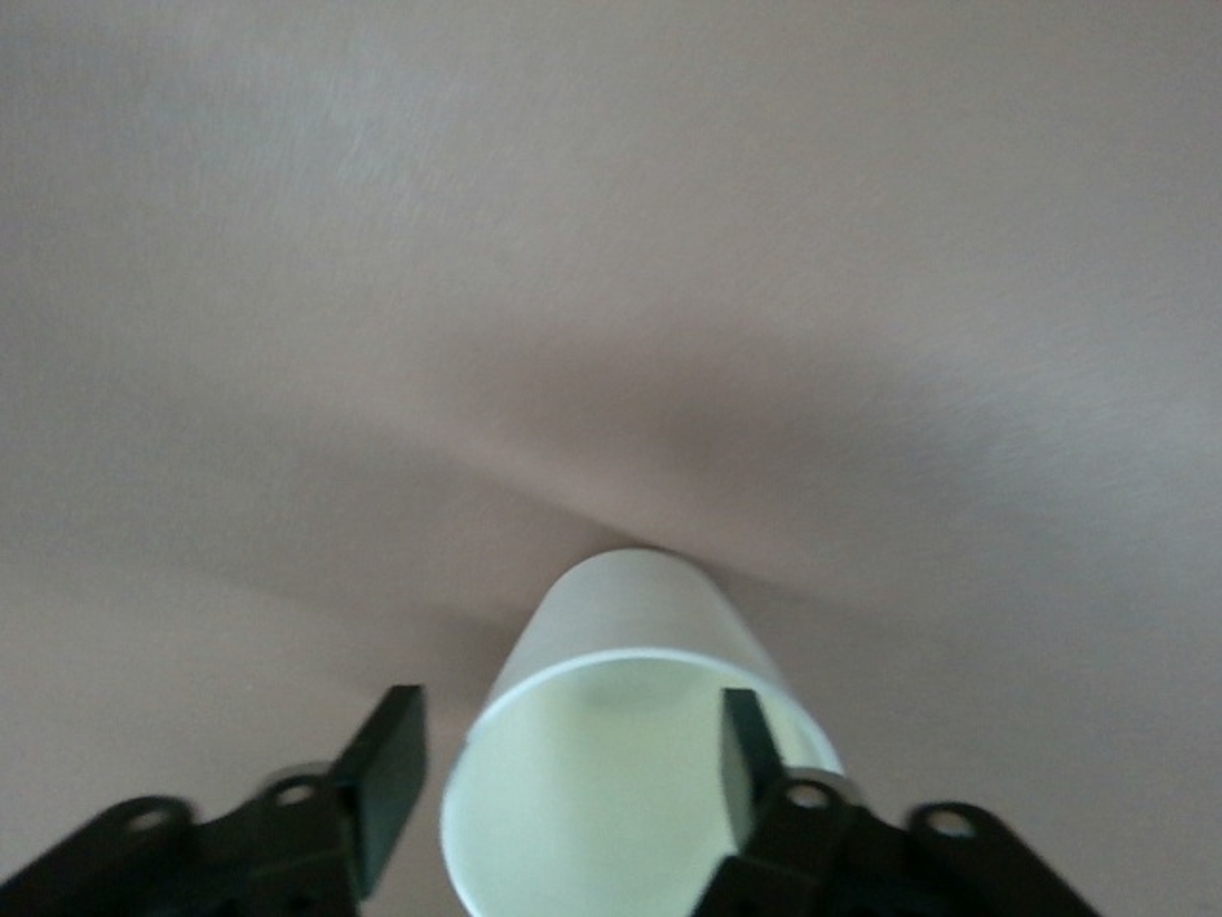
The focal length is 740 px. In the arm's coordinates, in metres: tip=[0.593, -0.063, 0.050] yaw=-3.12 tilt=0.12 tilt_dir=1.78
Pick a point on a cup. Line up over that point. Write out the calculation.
Cup: pixel (631, 612)
Spot straight below the gripper: (577, 633)
Gap right in the picture ≈ 0.014 m
Gap up in the picture ≈ 0.033 m
Picture right, in the arm's axes = (cos(yaw), sin(yaw)) = (cos(-3.12), sin(-3.12)) = (-1.000, -0.022)
Picture up, in the arm's axes = (-sin(yaw), cos(yaw)) = (0.022, -1.000)
Move = gap right × picture right + gap up × picture up = 0.014 × (-1.000, -0.022) + 0.033 × (0.022, -1.000) = (-0.013, -0.033) m
New position = tip + move = (0.593, -0.063) + (-0.013, -0.033) = (0.580, -0.096) m
Length of the move = √((-0.013)² + (-0.033)²) = 0.035 m
Lined up before moving (within 0.02 m)? 0.035 ≥ 0.02, so no
